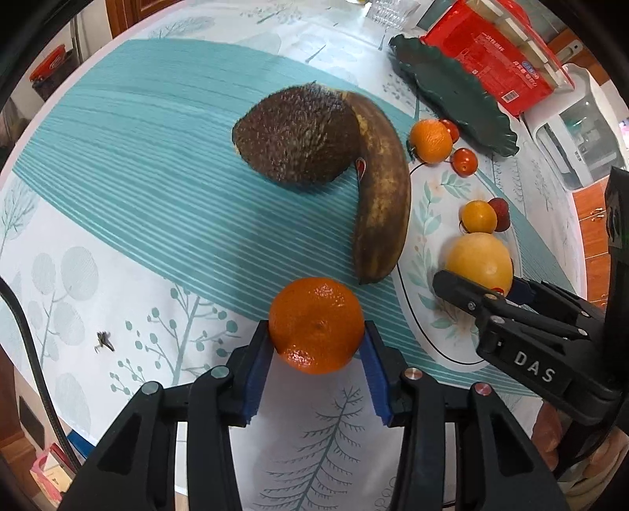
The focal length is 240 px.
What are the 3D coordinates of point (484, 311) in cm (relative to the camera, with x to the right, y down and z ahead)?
(8.9, 2.4, 10.1)

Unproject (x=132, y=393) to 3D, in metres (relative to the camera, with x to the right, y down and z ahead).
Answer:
(-0.110, 0.077, 0.100)

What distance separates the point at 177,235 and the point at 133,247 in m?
0.032

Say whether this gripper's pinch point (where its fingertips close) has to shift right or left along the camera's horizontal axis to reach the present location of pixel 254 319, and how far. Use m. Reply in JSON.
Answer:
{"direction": "left", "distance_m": 0.032}

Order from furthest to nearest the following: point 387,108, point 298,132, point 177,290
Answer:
point 387,108, point 177,290, point 298,132

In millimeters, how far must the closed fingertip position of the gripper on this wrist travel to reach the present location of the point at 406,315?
69

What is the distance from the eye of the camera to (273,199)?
14.6 cm

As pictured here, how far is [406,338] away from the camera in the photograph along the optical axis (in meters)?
0.152

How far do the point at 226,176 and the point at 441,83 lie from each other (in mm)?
330

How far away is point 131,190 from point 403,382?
182mm

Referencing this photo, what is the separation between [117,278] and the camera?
0.366 ft

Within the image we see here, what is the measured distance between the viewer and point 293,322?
0.100 m

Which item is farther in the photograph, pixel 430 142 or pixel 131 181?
pixel 430 142

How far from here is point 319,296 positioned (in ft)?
0.338

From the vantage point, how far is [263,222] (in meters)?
0.142

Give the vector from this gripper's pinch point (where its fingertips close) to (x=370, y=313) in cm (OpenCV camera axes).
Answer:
(3.7, -0.5, 1.8)

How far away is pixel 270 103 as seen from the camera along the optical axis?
0.100m

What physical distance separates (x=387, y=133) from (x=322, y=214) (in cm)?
7.2

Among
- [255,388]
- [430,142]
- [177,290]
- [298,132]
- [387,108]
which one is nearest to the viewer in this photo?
[255,388]

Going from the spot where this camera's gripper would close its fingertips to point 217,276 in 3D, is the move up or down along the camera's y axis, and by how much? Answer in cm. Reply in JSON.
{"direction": "up", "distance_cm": 2.9}

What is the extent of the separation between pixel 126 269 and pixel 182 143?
0.305 ft

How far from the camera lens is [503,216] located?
0.579 feet

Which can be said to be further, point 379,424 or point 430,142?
point 430,142

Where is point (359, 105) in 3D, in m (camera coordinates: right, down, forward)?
(0.033, -0.114, 0.142)

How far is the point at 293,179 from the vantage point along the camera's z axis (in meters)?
0.121

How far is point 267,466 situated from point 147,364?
0.098 m

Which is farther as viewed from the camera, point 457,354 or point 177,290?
point 457,354
